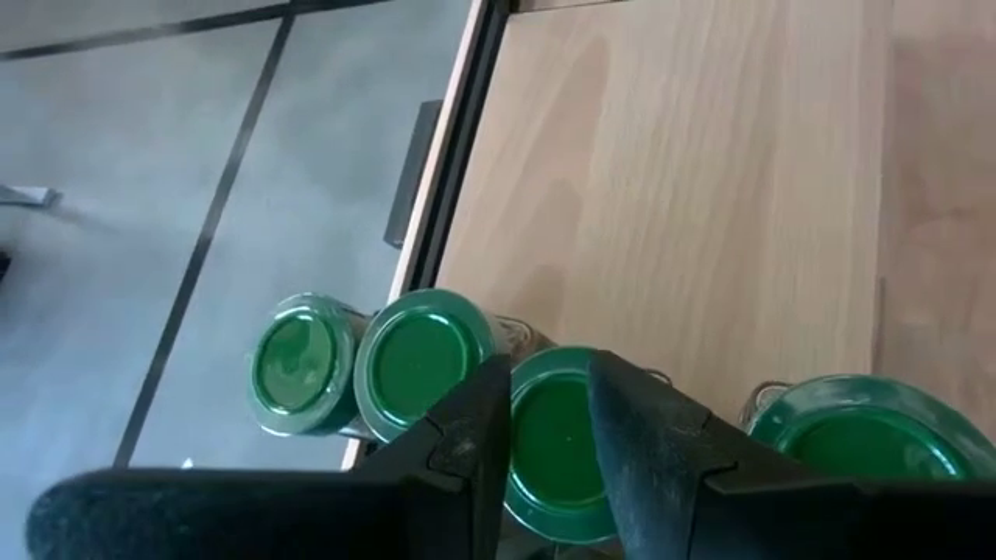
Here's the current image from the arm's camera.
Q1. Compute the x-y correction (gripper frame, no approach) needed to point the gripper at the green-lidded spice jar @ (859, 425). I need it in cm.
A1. 6 to the right; 0 down

